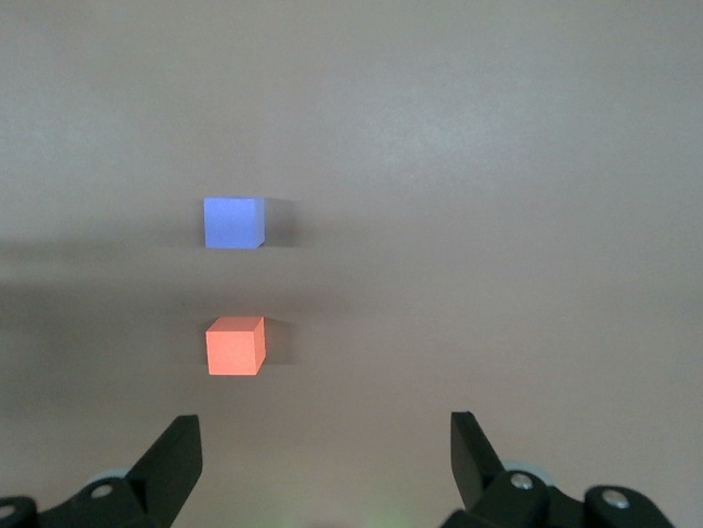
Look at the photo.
- Taking 92 centimeters as the threshold, is the spot at 322,385 beyond it from the camera?
- no
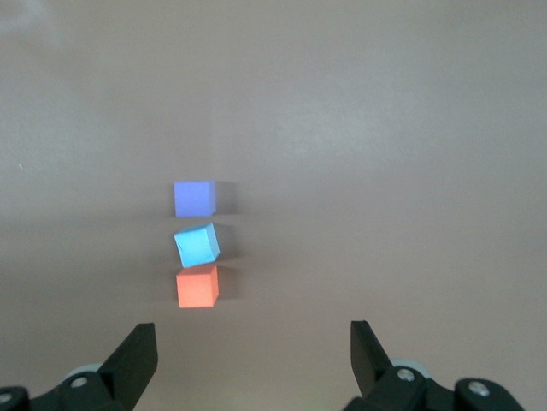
- Taking 40 centimeters as the threshold, is the spot at 49,264 beyond it from the camera?
- yes
